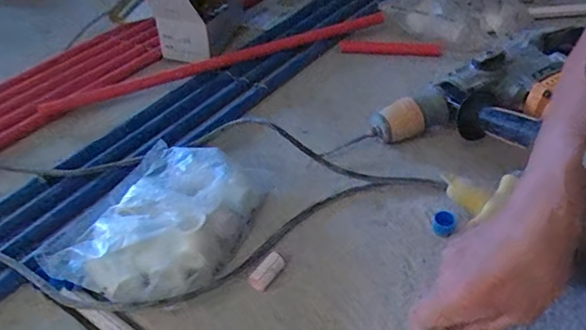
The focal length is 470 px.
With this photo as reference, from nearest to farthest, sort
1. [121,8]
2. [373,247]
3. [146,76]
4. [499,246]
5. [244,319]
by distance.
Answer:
[499,246], [244,319], [373,247], [146,76], [121,8]

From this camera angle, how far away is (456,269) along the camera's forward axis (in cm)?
38.1

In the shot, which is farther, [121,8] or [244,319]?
[121,8]

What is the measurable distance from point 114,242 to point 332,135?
334mm

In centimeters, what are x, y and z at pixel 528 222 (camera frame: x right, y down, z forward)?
(18.7, 4.6, 37.2)

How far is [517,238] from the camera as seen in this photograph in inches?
14.63

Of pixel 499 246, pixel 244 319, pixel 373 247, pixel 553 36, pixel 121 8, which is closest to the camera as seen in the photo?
pixel 499 246

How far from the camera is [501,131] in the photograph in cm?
54.6

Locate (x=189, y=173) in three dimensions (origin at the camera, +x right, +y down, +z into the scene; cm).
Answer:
(-12.4, 1.1, 56.2)

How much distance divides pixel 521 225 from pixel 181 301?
31.8 cm

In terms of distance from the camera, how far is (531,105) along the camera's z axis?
61.0cm

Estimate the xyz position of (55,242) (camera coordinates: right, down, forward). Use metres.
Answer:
(-0.261, 0.085, 0.515)

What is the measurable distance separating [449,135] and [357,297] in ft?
0.916

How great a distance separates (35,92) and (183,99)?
239 mm

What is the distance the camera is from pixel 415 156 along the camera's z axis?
2.071ft

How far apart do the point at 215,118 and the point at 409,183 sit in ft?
1.005

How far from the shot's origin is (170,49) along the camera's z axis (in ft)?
2.776

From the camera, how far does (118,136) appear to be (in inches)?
26.91

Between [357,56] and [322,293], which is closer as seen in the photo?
[322,293]

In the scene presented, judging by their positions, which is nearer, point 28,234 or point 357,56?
point 28,234

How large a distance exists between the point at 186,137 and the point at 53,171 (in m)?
0.179

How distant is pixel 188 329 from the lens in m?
0.458

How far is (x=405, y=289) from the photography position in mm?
483
